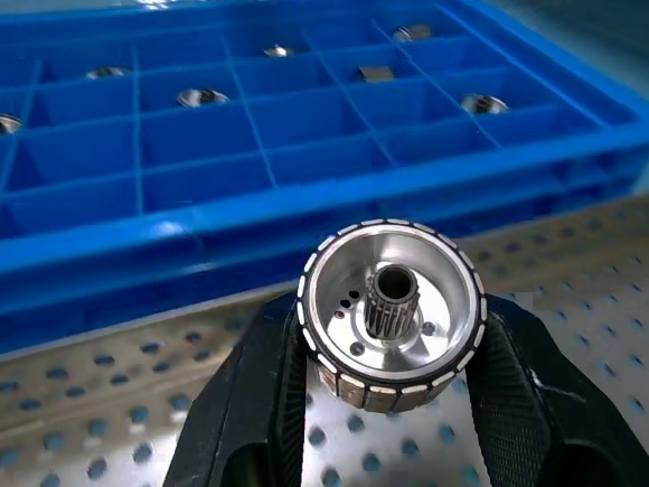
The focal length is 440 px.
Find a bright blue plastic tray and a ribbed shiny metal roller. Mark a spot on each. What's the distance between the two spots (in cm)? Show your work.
Bright blue plastic tray: at (130, 203), depth: about 20.0 cm
Ribbed shiny metal roller: at (392, 307), depth: about 7.3 cm
Offset across the image: about 10.7 cm
Depth offset = 20.0 - 7.3 = 12.7 cm
Total distance = sqrt(offset across the image^2 + depth offset^2) = sqrt(10.7^2 + 12.7^2) = 16.6 cm
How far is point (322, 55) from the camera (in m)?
0.29
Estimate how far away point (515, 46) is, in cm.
27.3
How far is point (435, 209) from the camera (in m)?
0.18
